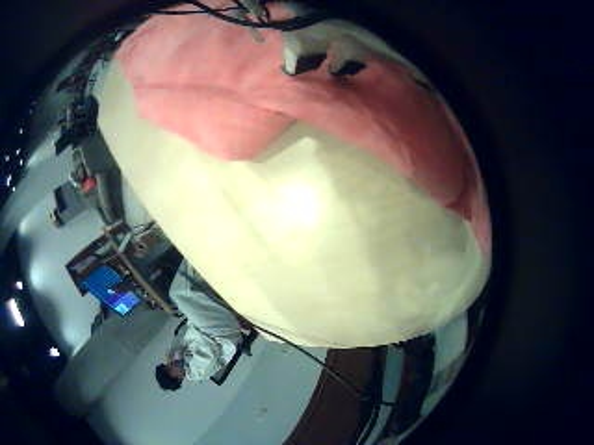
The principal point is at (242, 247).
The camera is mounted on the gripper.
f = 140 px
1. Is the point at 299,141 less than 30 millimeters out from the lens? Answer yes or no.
No
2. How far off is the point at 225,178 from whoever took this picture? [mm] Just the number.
112
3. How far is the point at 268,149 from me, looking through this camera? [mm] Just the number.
81
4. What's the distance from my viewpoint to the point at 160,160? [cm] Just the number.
13.7
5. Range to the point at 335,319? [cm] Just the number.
14.5
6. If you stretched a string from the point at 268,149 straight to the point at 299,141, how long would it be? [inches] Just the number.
0.9
